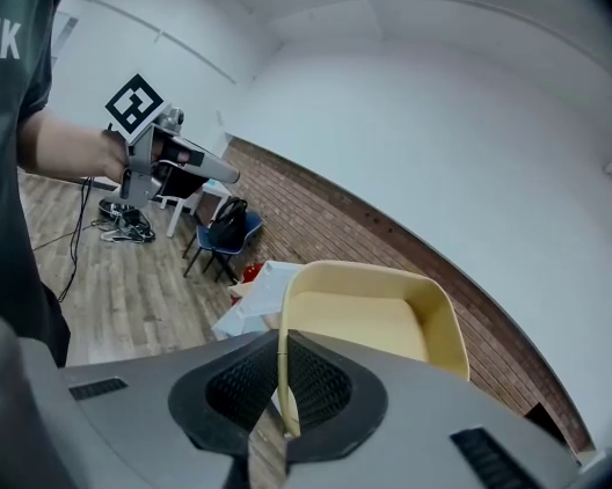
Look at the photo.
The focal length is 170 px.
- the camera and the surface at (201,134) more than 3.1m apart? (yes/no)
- No.
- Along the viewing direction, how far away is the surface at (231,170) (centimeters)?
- Approximately 22.1cm.
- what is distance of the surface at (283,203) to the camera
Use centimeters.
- 166.2cm.
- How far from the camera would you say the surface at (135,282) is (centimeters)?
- 104.5cm.
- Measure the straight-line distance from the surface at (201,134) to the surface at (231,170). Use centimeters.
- It's about 261.9cm.
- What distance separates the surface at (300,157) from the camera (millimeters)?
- Approximately 1436mm.
